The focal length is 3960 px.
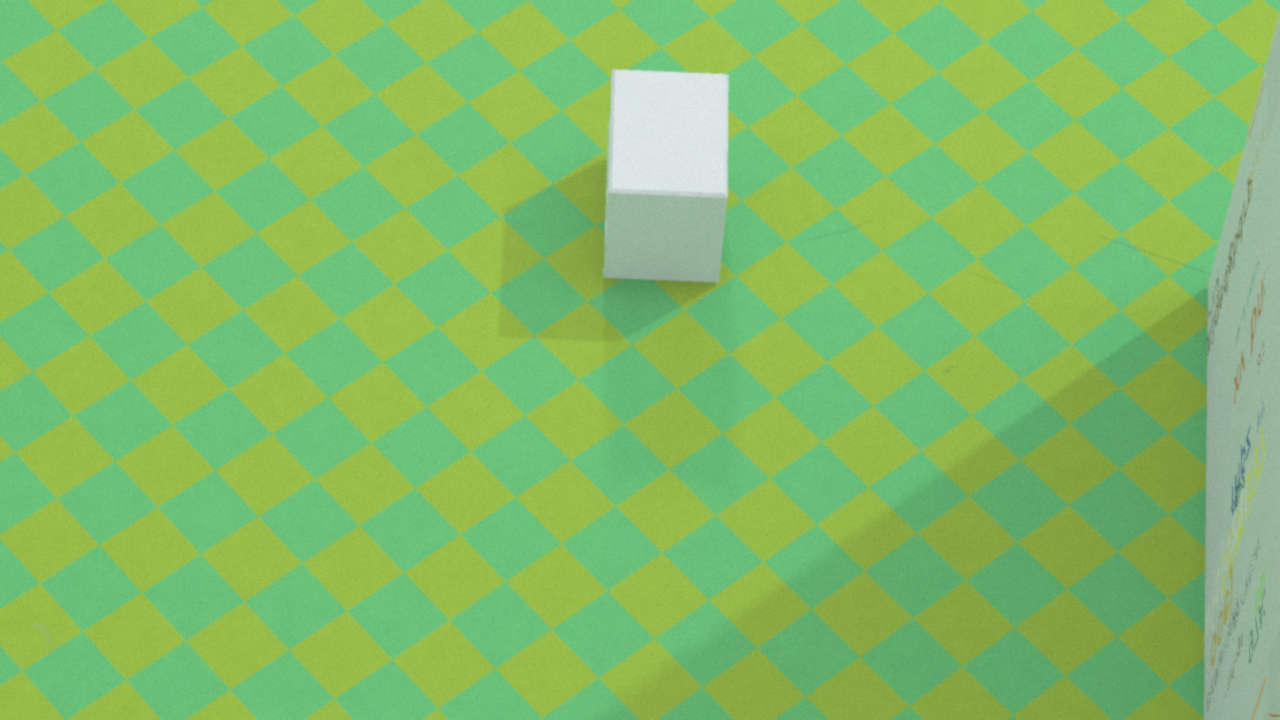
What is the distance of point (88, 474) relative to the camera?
1078 mm

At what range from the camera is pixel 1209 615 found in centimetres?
105.6

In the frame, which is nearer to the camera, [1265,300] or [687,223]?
[1265,300]

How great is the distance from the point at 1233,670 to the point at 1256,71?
24.7 cm

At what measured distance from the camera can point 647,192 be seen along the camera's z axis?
1.093 meters

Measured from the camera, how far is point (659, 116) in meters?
1.108

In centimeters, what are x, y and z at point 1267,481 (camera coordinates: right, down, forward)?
(15.4, 3.0, 97.3)

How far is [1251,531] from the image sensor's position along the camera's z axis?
0.992 m

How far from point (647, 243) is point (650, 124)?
0.110ft

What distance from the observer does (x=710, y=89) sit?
1.115 m

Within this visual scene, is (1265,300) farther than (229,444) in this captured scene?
No

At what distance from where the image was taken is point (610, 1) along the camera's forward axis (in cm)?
118.6

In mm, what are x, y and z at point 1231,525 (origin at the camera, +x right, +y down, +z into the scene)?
(154, 43, 1030)

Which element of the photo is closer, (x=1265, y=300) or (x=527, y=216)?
(x=1265, y=300)

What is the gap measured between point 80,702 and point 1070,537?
270 mm

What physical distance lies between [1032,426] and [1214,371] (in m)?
0.052

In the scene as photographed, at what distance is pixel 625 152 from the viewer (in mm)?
1100

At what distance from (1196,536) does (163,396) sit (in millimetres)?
286

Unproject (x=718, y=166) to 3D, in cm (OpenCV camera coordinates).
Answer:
(2.2, -5.4, 109.8)

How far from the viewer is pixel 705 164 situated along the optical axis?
1.099 meters

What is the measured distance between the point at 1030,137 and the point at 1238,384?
0.144 m
